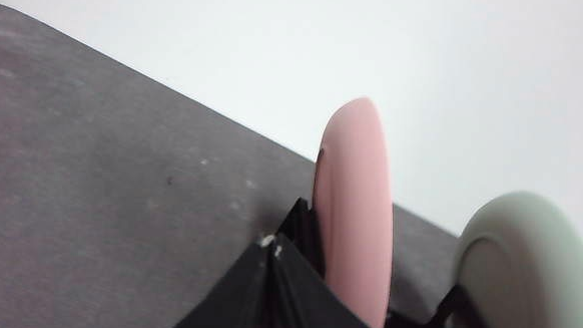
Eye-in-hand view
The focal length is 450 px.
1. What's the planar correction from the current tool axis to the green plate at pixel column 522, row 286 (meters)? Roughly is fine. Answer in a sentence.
0.18 m to the right and 0.14 m down should do it.
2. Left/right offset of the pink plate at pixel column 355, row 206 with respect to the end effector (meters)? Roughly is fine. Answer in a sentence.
It comes to 0.05 m to the right.
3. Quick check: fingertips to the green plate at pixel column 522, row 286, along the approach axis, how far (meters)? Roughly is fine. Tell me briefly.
Around 0.16 m forward.
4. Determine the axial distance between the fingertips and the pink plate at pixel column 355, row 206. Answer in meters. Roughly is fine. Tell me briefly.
0.13 m forward.
